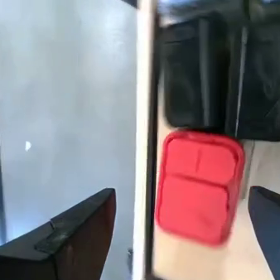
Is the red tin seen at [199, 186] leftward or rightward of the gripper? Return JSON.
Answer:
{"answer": "right"}
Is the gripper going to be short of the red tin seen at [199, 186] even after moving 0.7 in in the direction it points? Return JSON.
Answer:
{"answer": true}
